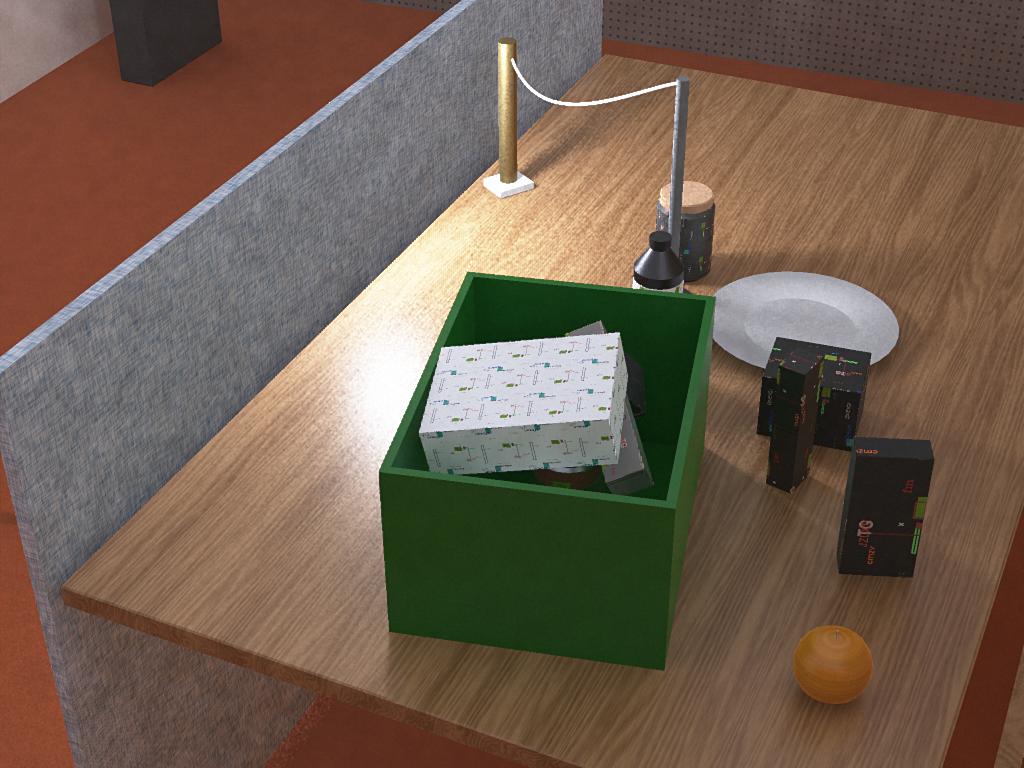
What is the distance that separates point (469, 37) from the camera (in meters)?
2.468

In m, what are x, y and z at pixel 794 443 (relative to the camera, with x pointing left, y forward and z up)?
(-0.333, 1.880, -0.070)

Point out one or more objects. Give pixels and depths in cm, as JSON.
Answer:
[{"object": "box", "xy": [794, 419], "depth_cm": 186.2}, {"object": "jar", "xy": [691, 227], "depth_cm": 226.6}]

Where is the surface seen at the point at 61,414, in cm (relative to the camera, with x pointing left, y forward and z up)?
(49.1, 173.9, -3.3)

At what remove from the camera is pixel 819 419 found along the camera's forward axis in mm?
1977

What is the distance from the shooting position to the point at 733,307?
7.379ft

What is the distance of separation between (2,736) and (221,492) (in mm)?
805

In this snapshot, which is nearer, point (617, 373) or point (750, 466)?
point (617, 373)

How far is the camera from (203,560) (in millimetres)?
1828

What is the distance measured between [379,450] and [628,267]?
55.9 cm

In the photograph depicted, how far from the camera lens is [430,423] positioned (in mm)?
1680

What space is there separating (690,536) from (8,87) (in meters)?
3.133

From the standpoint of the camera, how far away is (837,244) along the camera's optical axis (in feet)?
7.918

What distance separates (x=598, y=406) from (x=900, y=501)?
36.1cm

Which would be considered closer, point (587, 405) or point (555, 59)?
point (587, 405)

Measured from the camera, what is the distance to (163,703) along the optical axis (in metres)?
2.091

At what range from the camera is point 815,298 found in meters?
2.277

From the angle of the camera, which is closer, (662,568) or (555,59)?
(662,568)
